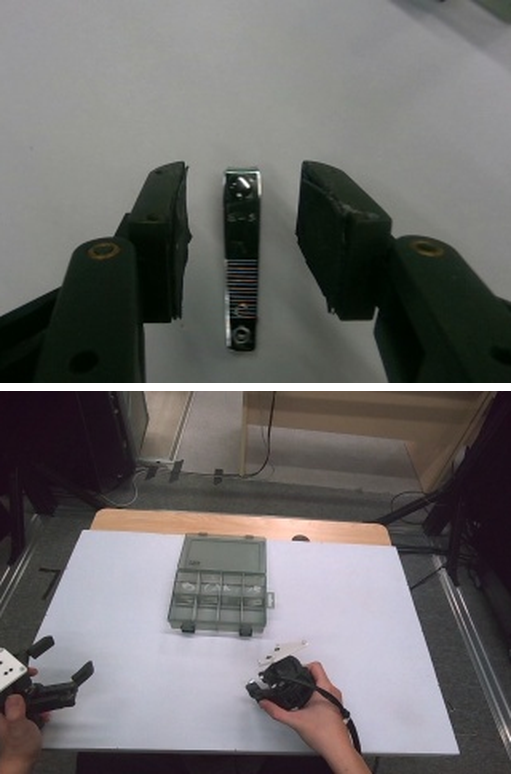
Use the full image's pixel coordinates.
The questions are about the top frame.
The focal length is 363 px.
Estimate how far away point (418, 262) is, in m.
0.07
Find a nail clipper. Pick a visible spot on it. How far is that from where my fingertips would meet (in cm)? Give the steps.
Where the fingertips would meet: pixel (246, 220), depth ≈ 11.2 cm
Nail clipper: pixel (242, 257), depth ≈ 11.5 cm
Forward = object depth − fingertip depth = 11.5 − 11.2 = 0.3 cm
Right of the fingertips ≈ -0.1 cm
Down from the fingertips ≈ 1.2 cm
Distance = √(forward² + right² + down²) = √(0.3² + (-0.1)² + 1.2²) = 1.2 cm
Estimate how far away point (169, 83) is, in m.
0.14
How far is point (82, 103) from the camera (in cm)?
14.4
